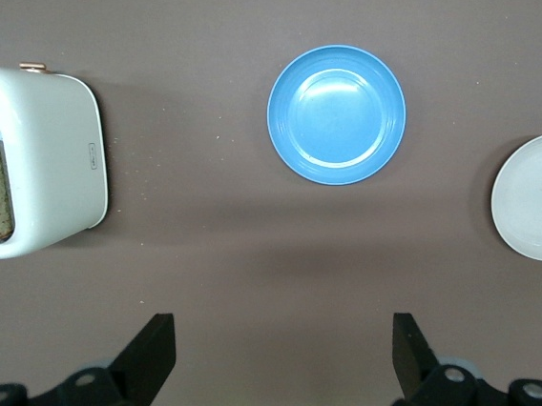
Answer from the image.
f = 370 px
<question>To slide the white toaster away from the centre of the photo, which side of it should I push, left or right?</question>
<answer>Right.</answer>
<question>Looking at this photo's reflection in a mirror, which side of the picture is the white toaster on, left or right?</question>
<answer>Right.</answer>
